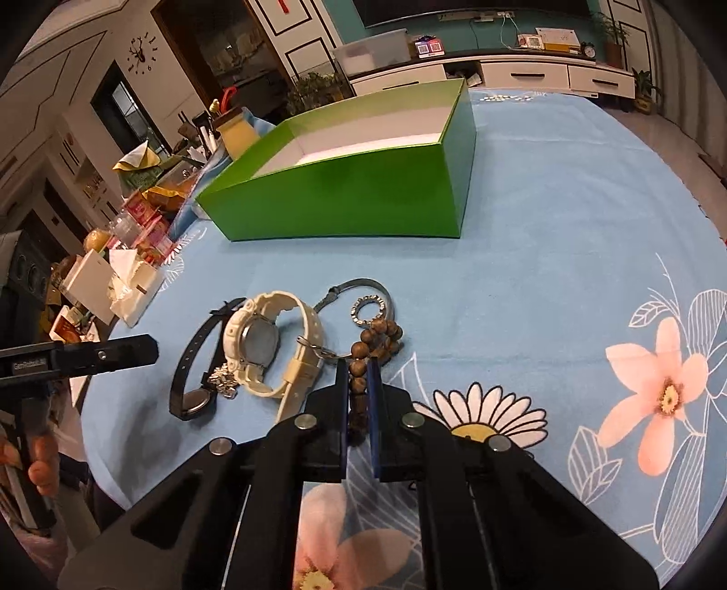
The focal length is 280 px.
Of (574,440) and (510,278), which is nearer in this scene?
(574,440)

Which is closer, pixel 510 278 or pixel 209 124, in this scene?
pixel 510 278

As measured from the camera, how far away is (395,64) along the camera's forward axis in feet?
4.189

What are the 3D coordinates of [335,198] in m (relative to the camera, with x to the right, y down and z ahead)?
(-0.018, -0.072, 0.198)

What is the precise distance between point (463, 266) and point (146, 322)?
1.235 ft

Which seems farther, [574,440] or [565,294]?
[565,294]

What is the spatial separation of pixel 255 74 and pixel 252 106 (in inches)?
28.43

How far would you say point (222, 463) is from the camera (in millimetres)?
56

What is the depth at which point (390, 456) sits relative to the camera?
0.068 meters

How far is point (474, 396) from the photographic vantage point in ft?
0.397

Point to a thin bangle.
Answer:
(364, 286)

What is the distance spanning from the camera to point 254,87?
2.580 m

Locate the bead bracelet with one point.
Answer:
(377, 341)

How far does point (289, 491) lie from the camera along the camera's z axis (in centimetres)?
5.2

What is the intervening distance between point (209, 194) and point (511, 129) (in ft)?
1.180

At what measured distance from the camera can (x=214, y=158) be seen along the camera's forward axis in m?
0.434

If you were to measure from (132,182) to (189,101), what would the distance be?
2315 millimetres

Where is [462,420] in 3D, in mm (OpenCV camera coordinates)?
(48, 59, 117)

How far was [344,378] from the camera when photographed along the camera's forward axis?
10.3cm
